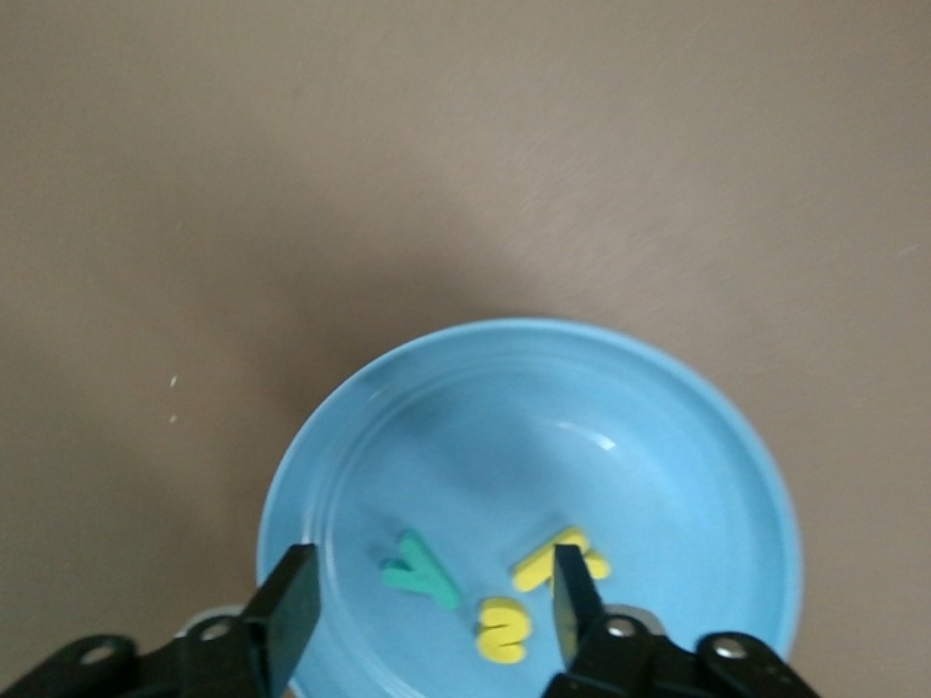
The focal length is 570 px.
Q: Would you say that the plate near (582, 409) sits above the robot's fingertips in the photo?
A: Yes.
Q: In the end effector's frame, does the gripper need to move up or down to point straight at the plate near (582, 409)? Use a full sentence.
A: In the tool frame, the vertical direction toward the plate near (582, 409) is up.
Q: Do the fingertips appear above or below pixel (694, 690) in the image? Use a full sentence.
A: In the image, the fingertips are above pixel (694, 690).
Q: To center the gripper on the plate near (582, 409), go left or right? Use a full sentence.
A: Compared with the jaws, the plate near (582, 409) is off to the right.
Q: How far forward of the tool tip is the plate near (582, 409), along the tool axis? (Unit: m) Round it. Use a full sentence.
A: For the fingertips to be even with the plate near (582, 409), the arm must advance 0.05 m.
